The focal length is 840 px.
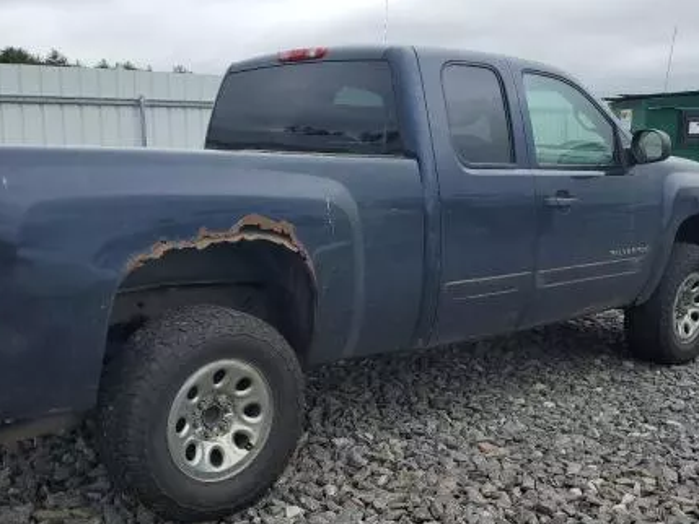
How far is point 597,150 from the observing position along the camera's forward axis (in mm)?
4730

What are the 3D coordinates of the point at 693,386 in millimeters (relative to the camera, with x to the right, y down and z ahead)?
(2002, 733, 5033)

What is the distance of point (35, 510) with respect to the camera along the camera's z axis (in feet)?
10.3

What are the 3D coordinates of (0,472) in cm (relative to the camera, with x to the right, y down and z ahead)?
(-148, 89, 341)

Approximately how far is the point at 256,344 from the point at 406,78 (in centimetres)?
144

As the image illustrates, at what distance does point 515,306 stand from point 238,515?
5.87ft

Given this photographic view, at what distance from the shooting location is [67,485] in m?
3.36

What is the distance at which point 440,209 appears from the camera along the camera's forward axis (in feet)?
12.3

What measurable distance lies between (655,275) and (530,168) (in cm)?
137

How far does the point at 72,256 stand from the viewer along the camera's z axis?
2613mm

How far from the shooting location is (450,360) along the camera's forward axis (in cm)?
532

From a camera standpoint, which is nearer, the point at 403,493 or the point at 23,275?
the point at 23,275

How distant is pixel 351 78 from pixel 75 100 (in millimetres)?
9088

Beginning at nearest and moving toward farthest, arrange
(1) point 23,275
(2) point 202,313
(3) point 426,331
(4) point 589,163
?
(1) point 23,275 → (2) point 202,313 → (3) point 426,331 → (4) point 589,163

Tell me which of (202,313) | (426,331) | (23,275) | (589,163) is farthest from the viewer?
(589,163)

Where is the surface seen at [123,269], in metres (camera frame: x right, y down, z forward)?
(-0.76, 0.02, 2.74)

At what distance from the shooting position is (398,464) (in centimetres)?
374

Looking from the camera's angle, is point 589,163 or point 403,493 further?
point 589,163

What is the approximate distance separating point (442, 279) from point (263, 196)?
105cm

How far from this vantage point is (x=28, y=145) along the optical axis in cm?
260

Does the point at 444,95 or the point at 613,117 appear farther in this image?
the point at 613,117

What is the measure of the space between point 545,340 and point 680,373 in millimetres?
941

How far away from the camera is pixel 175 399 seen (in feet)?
9.54
